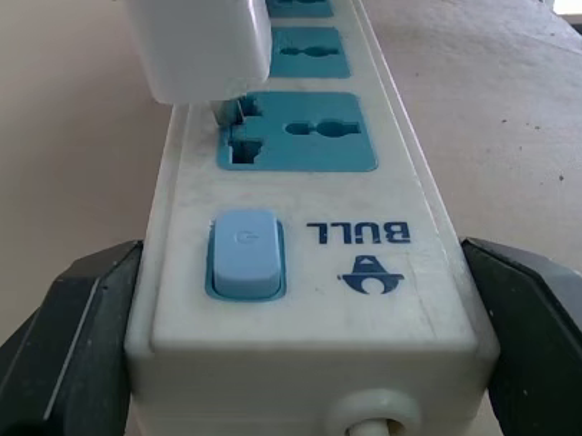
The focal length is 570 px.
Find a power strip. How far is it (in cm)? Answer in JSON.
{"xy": [371, 329], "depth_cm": 8.6}
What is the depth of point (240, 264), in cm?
9.1
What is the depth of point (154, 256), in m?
0.10
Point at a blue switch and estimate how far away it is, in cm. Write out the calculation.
Pixel: (244, 257)
Edges: (210, 255), (283, 255)
Apparent size = 283 - 210 = 73 px
Real size ~ 1.2 cm
Distance = focal length * real size / apparent size = 570 * 1.2 / 73 = 9.4 cm
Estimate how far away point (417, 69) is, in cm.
21.4
